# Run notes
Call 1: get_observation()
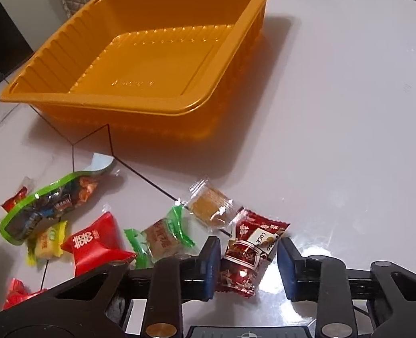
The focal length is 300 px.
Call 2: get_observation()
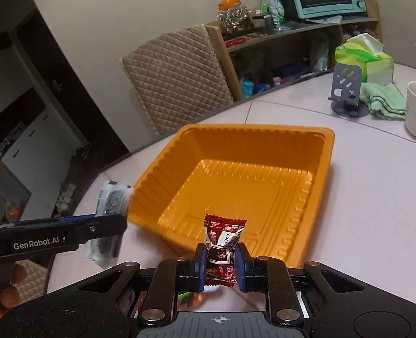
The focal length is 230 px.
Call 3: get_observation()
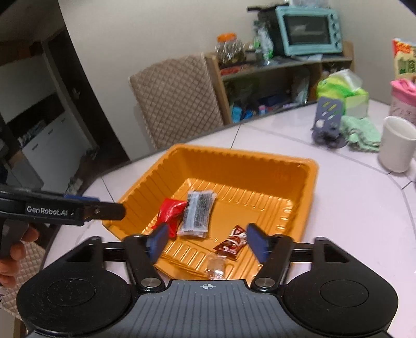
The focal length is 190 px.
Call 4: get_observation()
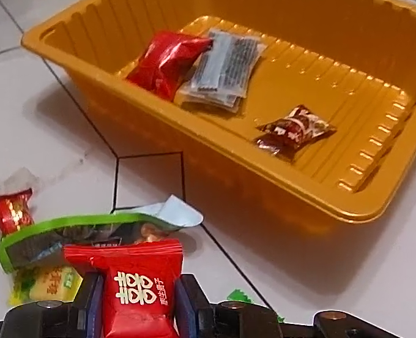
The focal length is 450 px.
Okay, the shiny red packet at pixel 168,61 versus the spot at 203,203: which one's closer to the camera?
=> the spot at 203,203
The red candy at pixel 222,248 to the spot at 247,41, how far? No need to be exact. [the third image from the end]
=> about 0.94 m
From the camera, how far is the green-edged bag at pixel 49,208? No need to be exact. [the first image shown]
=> about 0.21 m
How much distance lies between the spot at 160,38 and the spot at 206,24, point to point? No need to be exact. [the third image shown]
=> about 0.30 m
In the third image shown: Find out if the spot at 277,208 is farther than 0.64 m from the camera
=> no
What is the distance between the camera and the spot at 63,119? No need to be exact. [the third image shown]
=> about 2.17 m
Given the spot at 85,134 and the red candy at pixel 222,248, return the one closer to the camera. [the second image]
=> the red candy at pixel 222,248
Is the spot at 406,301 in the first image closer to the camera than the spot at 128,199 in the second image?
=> yes
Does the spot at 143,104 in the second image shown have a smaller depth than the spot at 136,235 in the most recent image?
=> no
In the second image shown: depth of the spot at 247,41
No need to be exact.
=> about 0.85 m
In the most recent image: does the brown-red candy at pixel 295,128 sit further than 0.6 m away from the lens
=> no
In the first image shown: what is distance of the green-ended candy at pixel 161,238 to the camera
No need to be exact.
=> about 0.18 m
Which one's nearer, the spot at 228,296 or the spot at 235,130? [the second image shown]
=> the spot at 228,296
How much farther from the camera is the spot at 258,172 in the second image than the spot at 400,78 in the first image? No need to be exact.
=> 0.16 m
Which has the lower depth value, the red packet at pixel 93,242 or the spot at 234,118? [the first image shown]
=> the red packet at pixel 93,242
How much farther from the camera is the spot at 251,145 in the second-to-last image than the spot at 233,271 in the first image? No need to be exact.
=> 0.28 m
